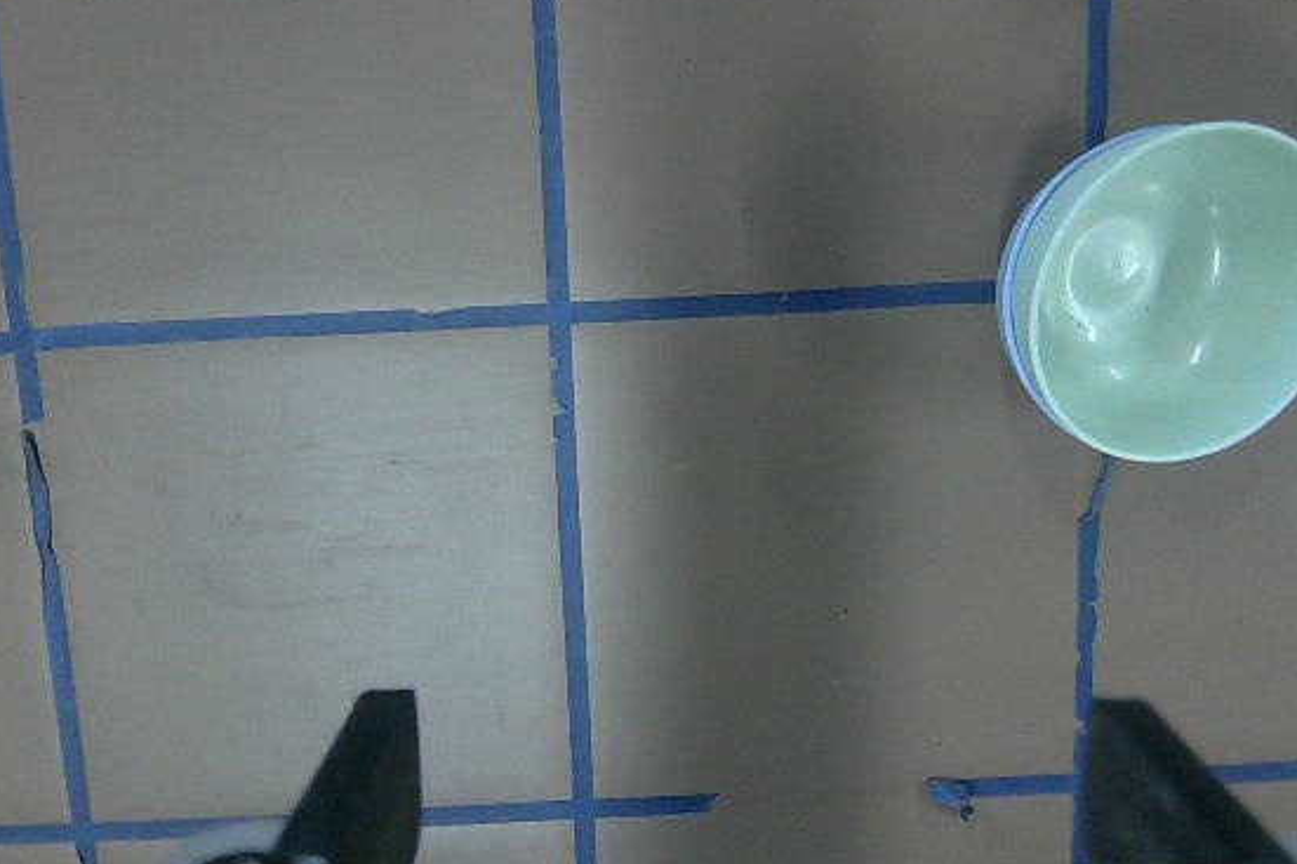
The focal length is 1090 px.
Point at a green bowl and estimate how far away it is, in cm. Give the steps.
Position in the image: (1178, 271)
Edges: (1067, 171), (1294, 397)
Size in the image = √((1294 − 1067)² + (397 − 171)²) = 320 px
True size ≈ 13.2 cm
Depth = focal length × true size / size in the image = 1090 × 13.2 / 320 = 45.0 cm
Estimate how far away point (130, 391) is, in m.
0.497
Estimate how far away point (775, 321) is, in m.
0.495
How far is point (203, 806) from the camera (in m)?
0.529
